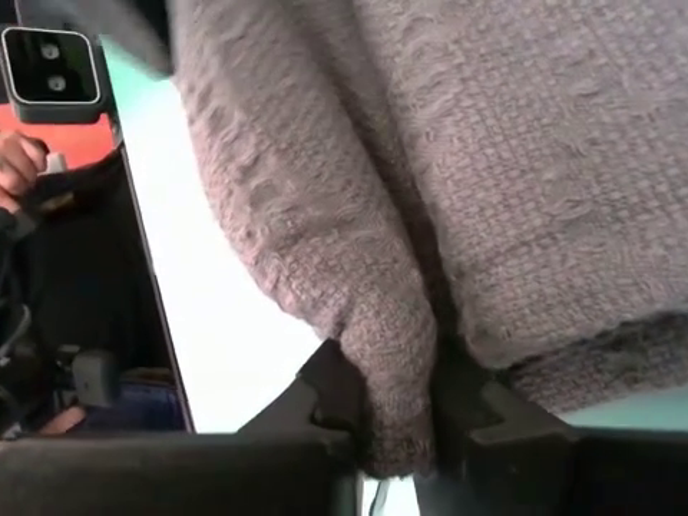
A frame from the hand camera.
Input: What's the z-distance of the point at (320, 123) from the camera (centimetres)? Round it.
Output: 11 cm
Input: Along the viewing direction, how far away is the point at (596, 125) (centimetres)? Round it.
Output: 9 cm
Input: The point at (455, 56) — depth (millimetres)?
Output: 102 mm
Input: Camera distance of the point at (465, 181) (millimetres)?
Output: 98 mm
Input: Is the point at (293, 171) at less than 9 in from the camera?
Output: yes
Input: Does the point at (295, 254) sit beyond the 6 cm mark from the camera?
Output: yes
